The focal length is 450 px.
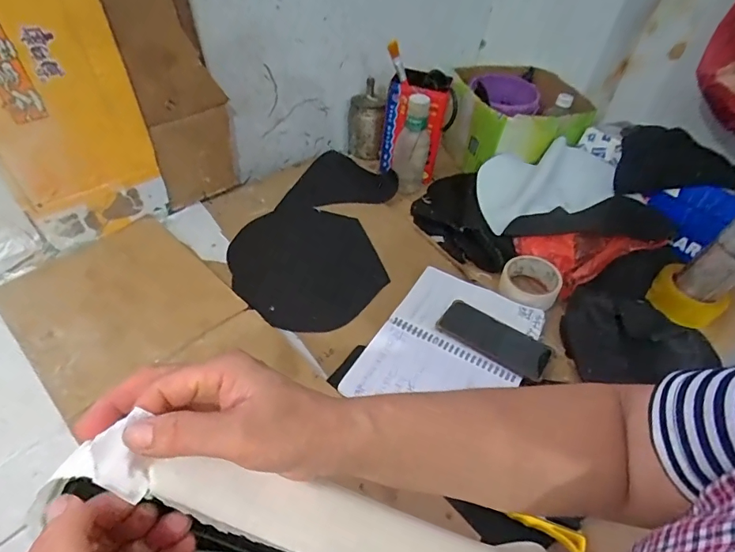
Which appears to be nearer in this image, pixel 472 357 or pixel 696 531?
pixel 696 531

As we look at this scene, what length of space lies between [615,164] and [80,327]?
982 millimetres

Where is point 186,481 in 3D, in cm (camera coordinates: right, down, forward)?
(-9.8, 11.1, 24.2)

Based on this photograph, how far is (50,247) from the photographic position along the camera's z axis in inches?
28.16

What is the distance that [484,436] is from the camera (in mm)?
278

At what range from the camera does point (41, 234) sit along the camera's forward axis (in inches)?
27.39

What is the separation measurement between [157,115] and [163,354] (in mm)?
374

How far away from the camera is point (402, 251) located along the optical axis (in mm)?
788

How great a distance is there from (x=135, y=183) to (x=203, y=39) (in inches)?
10.13

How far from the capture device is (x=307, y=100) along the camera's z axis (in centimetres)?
90.2

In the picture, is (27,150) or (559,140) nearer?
(27,150)

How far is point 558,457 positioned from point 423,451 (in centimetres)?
8.9

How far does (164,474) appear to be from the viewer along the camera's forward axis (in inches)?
9.34

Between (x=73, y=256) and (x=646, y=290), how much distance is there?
972 mm

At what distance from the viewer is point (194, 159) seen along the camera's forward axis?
781 mm

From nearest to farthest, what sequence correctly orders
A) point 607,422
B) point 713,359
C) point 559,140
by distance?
1. point 607,422
2. point 713,359
3. point 559,140

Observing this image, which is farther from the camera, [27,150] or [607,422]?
[27,150]

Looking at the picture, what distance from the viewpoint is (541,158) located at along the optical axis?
0.919 meters

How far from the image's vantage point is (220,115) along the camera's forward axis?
0.758 meters

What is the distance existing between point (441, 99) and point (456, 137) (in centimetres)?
12.9

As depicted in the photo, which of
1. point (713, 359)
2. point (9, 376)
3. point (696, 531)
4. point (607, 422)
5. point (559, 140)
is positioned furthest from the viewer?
point (559, 140)

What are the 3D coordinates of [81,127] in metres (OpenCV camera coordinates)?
(-0.409, -0.211, 0.640)

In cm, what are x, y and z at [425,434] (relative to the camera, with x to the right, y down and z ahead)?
(3.5, 9.6, 27.1)
